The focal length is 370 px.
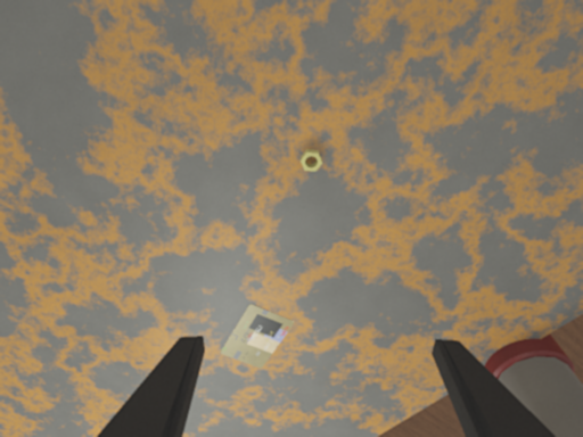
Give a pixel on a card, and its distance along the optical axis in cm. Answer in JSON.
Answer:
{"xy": [256, 336], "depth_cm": 42.2}

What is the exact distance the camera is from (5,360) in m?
0.453

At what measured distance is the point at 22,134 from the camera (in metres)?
0.317

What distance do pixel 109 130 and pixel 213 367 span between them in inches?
11.52

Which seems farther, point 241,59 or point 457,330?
point 457,330

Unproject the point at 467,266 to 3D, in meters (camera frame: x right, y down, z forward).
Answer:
(0.174, 0.048, 0.370)

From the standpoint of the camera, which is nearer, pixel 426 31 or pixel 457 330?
pixel 426 31

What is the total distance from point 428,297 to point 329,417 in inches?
8.82

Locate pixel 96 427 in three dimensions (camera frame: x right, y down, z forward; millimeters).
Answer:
(-268, 287, 514)

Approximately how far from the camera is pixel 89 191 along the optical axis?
0.341 m

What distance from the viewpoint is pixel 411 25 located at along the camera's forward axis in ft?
0.887

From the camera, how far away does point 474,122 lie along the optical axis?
30.2cm

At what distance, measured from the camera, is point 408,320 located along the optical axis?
40.6cm

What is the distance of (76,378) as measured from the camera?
0.466m

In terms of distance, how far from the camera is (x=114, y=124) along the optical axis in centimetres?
31.1

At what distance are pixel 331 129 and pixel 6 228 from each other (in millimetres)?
325

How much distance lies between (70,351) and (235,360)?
0.641 ft

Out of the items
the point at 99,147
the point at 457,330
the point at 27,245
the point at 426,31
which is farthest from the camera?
the point at 457,330

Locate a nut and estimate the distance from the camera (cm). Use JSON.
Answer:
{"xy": [315, 164], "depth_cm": 31.7}
